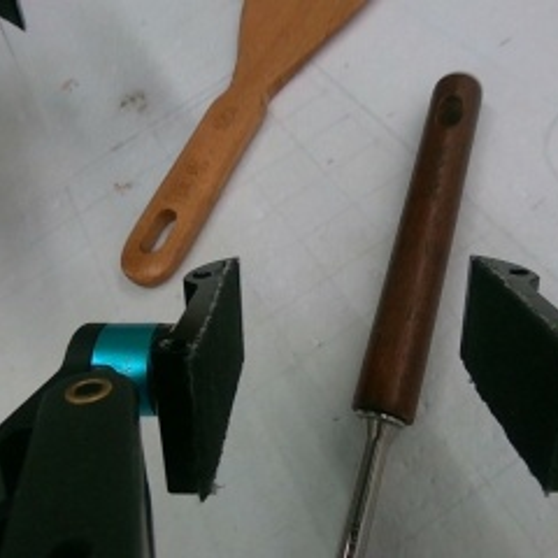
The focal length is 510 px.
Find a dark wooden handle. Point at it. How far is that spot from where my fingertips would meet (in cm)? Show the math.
Where the fingertips would meet: pixel (342, 307), depth ~ 11.2 cm
Dark wooden handle: pixel (396, 356), depth ~ 14.0 cm
Ahead = object depth - fingertip depth = 14.0 - 11.2 = 2.8 cm
Right of the fingertips ~ 1.7 cm
Down from the fingertips ~ 1.5 cm
Total distance = sqrt(ahead**2 + right**2 + down**2) = sqrt(2.8**2 + 1.7**2 + 1.5**2) = 3.6 cm
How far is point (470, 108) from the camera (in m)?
0.172
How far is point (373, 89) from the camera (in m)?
0.212
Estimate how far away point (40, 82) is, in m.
0.286
